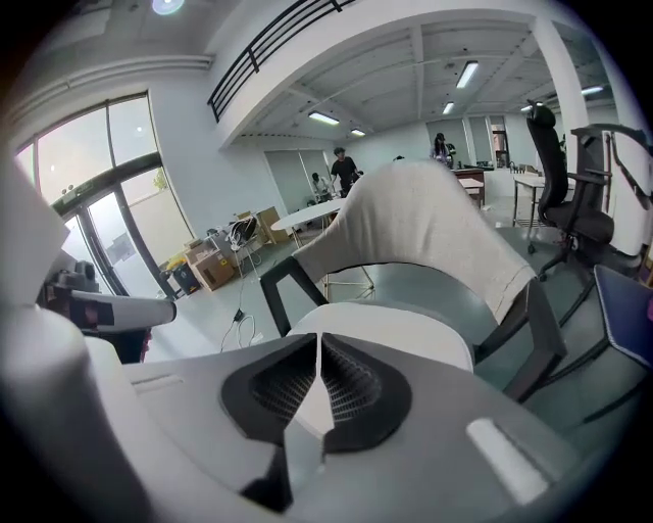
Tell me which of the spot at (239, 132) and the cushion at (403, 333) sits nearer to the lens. cushion at (403, 333)
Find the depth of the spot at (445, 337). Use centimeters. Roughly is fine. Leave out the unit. 26
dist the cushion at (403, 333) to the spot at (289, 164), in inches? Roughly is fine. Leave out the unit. 203
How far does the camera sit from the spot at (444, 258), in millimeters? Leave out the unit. 297
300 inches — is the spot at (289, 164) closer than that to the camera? Yes.
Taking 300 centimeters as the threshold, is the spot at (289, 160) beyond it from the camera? Yes.
